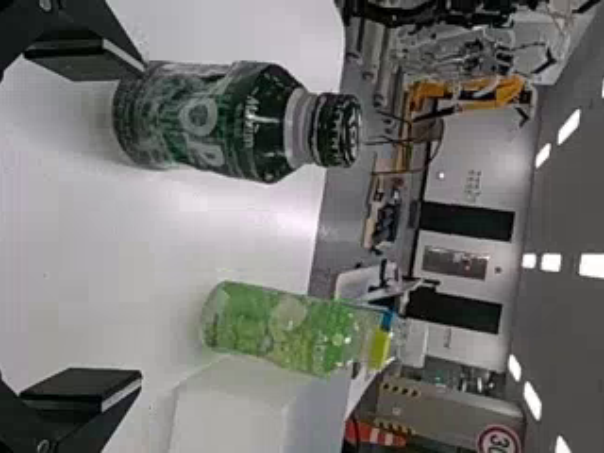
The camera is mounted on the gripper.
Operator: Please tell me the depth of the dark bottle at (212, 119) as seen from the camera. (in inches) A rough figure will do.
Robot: It's 8 in away.
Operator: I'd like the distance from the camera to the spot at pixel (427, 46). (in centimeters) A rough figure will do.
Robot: Roughly 450 cm.
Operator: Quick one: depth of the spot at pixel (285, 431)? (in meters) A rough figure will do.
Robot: Its depth is about 0.30 m.
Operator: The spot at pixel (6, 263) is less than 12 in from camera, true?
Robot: Yes
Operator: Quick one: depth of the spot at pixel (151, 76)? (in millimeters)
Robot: 231 mm.
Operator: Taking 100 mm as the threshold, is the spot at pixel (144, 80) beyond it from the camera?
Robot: Yes
